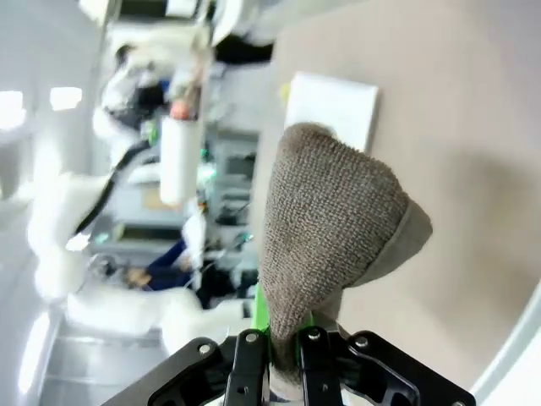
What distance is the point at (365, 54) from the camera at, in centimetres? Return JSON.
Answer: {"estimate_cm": 39.9}
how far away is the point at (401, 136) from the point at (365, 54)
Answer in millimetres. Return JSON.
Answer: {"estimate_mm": 151}
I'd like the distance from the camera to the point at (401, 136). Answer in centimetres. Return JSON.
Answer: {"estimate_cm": 34.1}
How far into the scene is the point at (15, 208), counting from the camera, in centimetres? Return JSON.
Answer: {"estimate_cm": 211.0}
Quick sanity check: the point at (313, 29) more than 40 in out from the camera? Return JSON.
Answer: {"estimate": false}
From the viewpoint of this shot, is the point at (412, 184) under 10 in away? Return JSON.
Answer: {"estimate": false}
